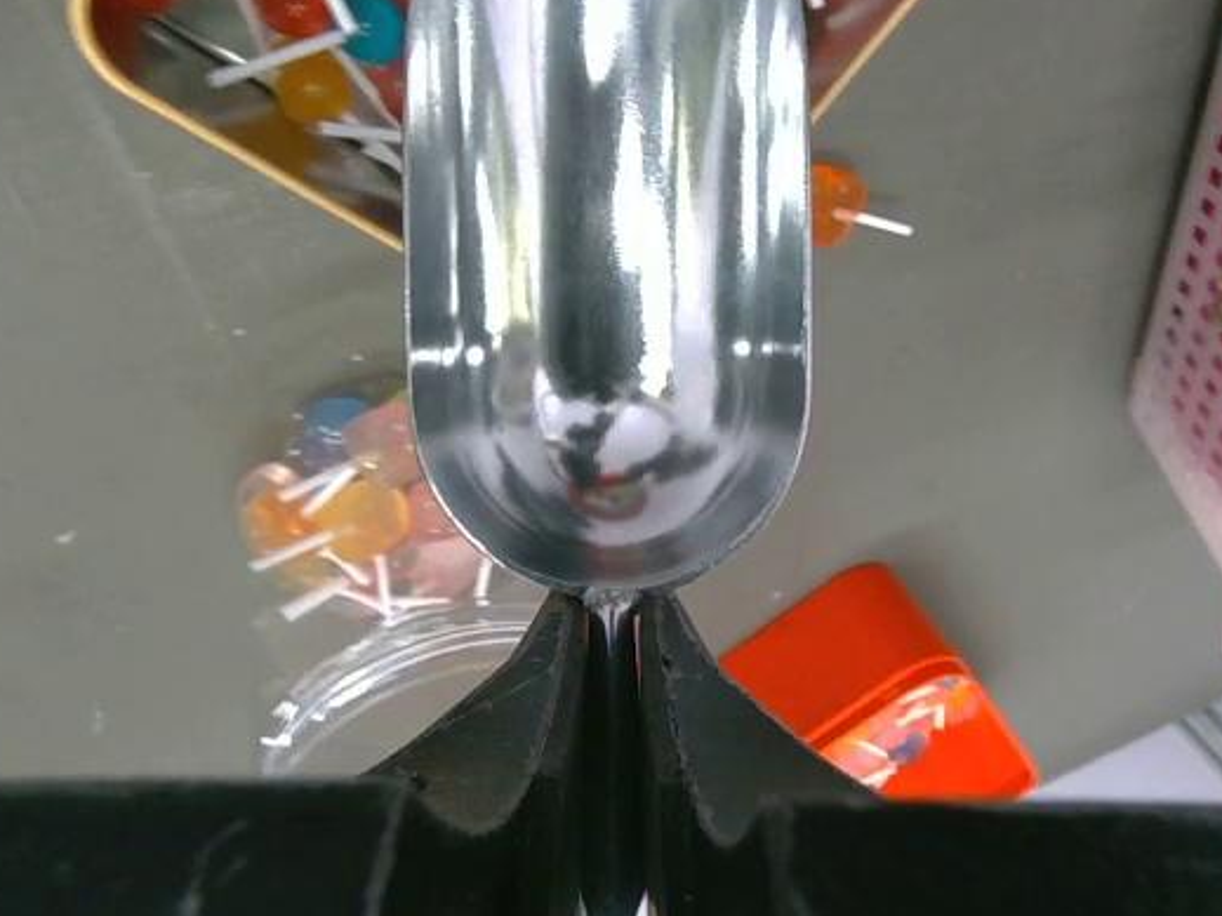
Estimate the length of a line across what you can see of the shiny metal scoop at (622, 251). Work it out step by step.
Real size ≈ 5.2 cm
Edges: (408, 251), (808, 251)
Size in the image = 808 - 408 = 400 px
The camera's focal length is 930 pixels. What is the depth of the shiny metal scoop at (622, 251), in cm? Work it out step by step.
Depth = focal length * real size / size in the image = 930 * 5.2 / 400 = 12.1 cm
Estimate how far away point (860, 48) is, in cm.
17.9
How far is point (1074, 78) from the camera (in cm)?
26.5
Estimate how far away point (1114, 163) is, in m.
0.29
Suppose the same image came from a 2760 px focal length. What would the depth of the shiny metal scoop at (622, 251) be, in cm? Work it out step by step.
Depth = focal length * real size / size in the image = 2760 * 5.2 / 400 = 35.9 cm
